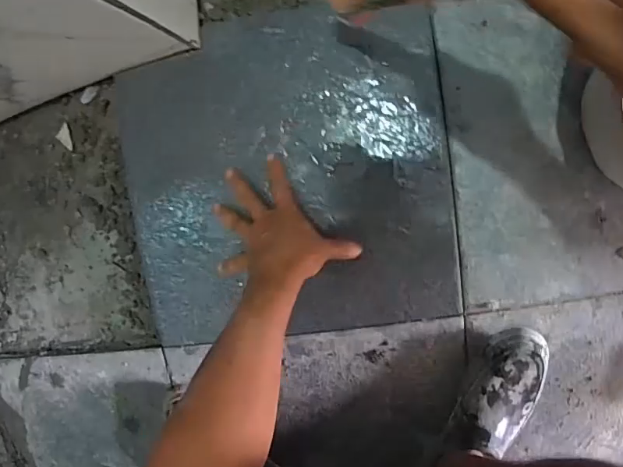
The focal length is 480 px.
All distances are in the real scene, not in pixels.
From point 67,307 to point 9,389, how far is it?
20.7cm

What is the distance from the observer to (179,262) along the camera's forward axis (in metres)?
0.596

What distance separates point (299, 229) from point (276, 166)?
0.098 m

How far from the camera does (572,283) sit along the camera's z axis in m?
0.541

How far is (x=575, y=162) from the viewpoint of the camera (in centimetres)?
51.5

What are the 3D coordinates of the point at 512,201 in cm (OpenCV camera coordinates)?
(23.8, -4.2, 53.6)

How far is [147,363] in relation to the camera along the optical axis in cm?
62.9

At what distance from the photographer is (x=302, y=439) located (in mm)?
621

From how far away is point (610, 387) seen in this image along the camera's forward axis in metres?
0.555

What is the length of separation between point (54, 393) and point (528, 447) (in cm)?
74.0

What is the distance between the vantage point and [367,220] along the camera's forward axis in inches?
22.08

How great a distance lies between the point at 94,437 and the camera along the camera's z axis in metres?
0.667

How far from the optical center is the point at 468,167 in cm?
54.0

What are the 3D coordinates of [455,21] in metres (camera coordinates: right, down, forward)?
(0.163, -0.256, 0.512)

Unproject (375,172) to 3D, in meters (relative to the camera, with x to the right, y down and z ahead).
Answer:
(0.074, -0.071, 0.553)

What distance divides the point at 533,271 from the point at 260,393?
374 mm
